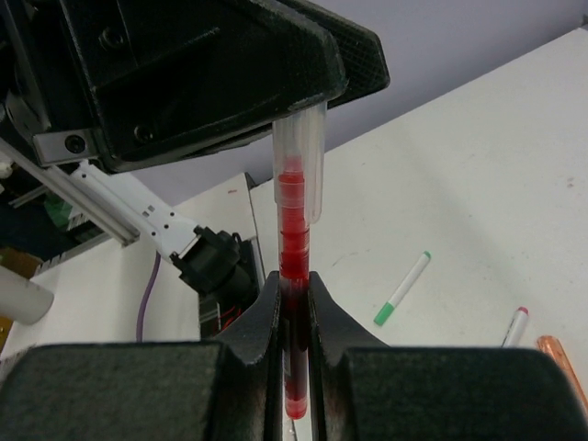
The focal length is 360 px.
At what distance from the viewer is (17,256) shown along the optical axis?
1479 mm

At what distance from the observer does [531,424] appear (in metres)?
0.03

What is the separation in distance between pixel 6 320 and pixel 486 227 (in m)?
1.01

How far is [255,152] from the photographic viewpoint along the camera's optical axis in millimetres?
754

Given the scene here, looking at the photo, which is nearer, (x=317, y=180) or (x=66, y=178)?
(x=317, y=180)

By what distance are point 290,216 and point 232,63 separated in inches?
1.64

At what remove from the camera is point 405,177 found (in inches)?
23.94

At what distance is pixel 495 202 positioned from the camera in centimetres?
51.3

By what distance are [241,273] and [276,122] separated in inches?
18.57

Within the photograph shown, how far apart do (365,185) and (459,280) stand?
0.785 ft

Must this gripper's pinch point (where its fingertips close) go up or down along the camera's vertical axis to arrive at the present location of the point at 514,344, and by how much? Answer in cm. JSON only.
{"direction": "down", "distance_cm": 11.2}

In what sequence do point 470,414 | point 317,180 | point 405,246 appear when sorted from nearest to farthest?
point 470,414 → point 317,180 → point 405,246

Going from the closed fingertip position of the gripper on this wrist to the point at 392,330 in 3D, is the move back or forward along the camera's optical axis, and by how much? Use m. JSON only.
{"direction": "forward", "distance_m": 0.312}

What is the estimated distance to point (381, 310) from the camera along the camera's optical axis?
0.48 meters

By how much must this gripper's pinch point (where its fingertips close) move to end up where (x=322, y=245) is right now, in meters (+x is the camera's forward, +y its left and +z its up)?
(0.440, -0.037, -0.014)

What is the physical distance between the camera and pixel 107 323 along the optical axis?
0.67 metres

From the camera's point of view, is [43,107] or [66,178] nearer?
[43,107]

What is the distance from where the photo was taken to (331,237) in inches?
23.34

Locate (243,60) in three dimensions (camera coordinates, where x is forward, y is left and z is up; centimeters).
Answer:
(8.3, 1.3, 3.8)

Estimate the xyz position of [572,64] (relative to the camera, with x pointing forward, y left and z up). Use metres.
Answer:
(0.613, -0.466, 0.277)

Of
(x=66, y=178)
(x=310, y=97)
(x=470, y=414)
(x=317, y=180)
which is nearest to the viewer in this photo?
(x=470, y=414)

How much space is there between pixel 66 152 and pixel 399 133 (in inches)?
25.28

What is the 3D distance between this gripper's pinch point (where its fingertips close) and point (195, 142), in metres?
0.07

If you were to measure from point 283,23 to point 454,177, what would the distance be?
550mm

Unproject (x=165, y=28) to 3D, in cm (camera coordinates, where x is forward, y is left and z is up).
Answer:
(9.3, 3.5, 5.2)

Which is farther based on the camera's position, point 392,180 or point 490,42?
point 490,42

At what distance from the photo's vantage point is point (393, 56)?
671mm
